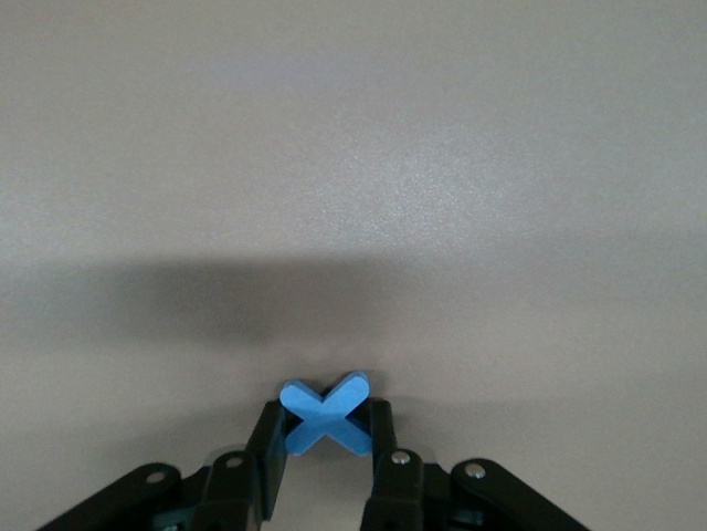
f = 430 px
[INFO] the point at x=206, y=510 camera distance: 89 millimetres
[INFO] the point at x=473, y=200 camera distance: 154 millimetres
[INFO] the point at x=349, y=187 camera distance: 151 millimetres
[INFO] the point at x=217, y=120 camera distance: 147 millimetres
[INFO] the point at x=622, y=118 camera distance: 155 millimetres
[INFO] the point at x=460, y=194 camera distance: 154 millimetres
